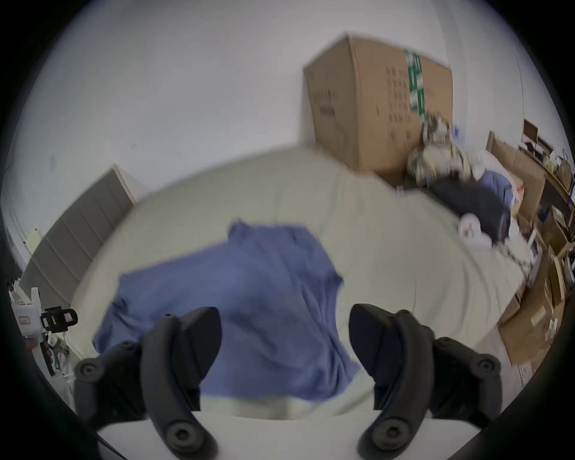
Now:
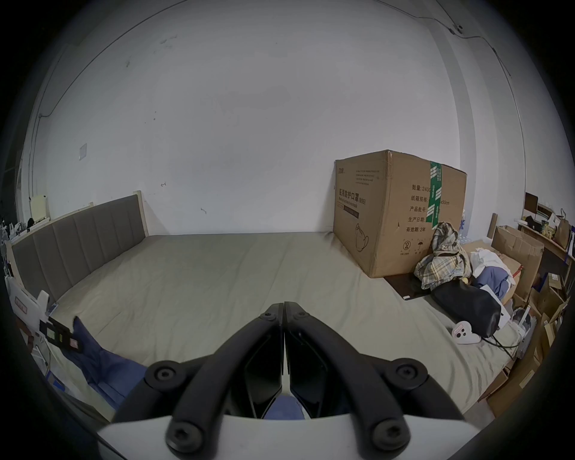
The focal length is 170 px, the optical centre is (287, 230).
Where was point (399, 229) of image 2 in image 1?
[380, 117]
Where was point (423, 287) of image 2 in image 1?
[418, 183]
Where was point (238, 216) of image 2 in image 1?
[213, 147]
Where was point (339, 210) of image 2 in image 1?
[317, 115]
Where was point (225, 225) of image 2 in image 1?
[202, 160]
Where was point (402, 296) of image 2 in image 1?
[396, 189]
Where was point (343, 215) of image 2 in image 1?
[321, 119]
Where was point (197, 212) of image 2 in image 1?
[172, 158]
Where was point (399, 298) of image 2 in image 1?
[392, 191]
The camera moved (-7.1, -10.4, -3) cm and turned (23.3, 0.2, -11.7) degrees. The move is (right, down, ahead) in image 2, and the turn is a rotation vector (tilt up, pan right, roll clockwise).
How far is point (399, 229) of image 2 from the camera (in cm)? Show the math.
Match in image 1: (380, 117)
Lens distortion: too large to triangulate
Estimated depth ~ 56.3 cm
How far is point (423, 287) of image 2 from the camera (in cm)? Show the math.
Match in image 1: (418, 183)
Lens distortion: too large to triangulate
Estimated depth ~ 48.7 cm
